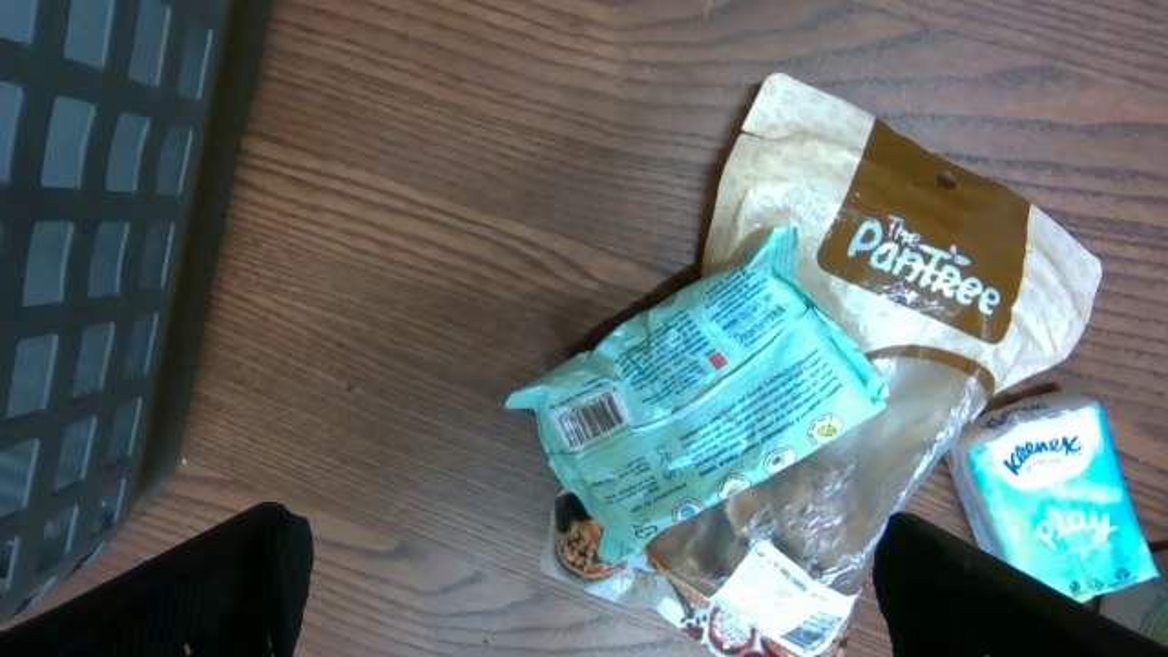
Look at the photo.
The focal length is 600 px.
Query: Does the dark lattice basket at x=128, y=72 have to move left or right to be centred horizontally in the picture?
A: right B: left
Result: A
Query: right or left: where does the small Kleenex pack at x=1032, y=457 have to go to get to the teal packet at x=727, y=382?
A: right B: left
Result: B
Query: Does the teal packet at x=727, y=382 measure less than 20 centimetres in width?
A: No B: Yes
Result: B
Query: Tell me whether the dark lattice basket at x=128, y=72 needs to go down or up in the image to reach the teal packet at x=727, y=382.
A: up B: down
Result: B
